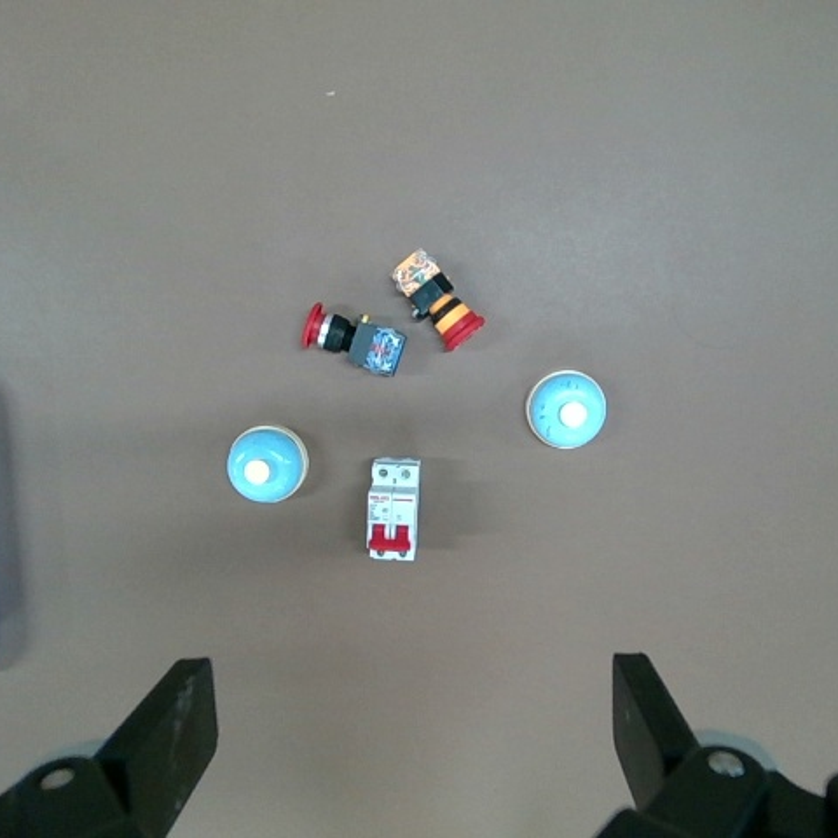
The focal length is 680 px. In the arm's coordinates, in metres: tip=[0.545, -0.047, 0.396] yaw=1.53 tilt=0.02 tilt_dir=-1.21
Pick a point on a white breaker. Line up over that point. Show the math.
White breaker: pixel (393, 496)
Going straight down, the gripper lands at: (450, 433)
Offset right in the picture: about -0.040 m
Offset up in the picture: about -0.039 m
Picture right, in the arm's axes = (cos(yaw), sin(yaw)) = (cos(1.53), sin(1.53)) = (0.041, 0.999)
Picture up, in the arm's axes = (-sin(yaw), cos(yaw)) = (-0.999, 0.041)
Move = offset right * picture right + offset up * picture up = -0.040 * (0.041, 0.999) + (-0.039) * (-0.999, 0.041) = (0.037, -0.042) m
Target = tip + move = (0.545, -0.047) + (0.037, -0.042) = (0.582, -0.089) m
Length of the move = sqrt(0.037^2 + (-0.042)^2) = 0.056 m
Lined up before the move (within 0.02 m)? 0.056 >= 0.02, so no
